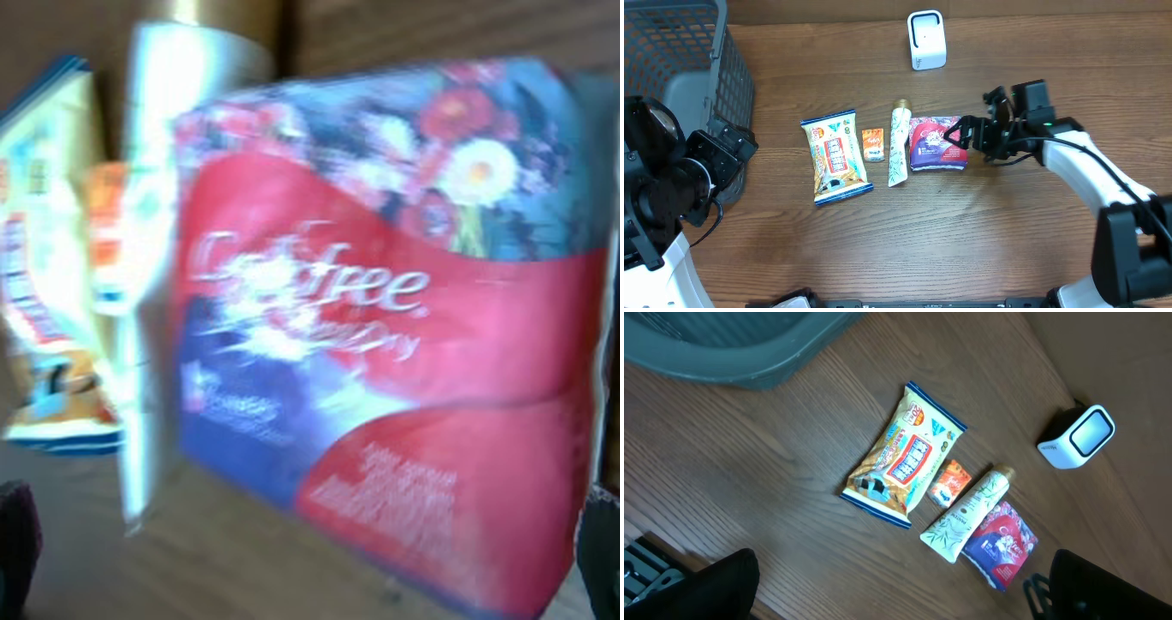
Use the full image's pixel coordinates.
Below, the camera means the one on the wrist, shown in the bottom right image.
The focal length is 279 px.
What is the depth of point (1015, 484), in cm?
58.8
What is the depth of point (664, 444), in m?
0.362
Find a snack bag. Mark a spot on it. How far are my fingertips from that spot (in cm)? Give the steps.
Where the fingertips would meet: at (896, 565), depth: about 9.5 cm
Snack bag: at (902, 452), depth: about 44.5 cm
Ahead = object depth - fingertip depth = 44.5 - 9.5 = 35.0 cm
Right of the fingertips: about 0.6 cm
Down from the fingertips: about -5.6 cm
Total distance = sqrt(ahead^2 + right^2 + down^2) = sqrt(35.0^2 + 0.6^2 + (-5.6)^2) = 35.5 cm
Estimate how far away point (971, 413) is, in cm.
54.0
